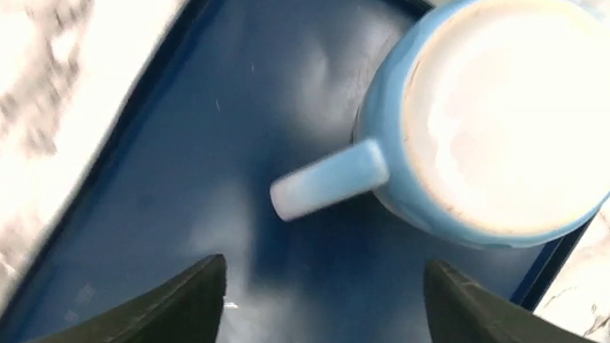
<question>Is the handle at pixel (356, 169) the wrong answer to 'which is more to the right in this image, the handle at pixel (356, 169) or the mug at pixel (494, 137)?'
(a) no (b) yes</question>
<answer>(b)</answer>
<question>If you covered the right half of this photo with your hand, would most of the mug at pixel (494, 137) still be visible?
(a) yes (b) no</question>
<answer>(b)</answer>
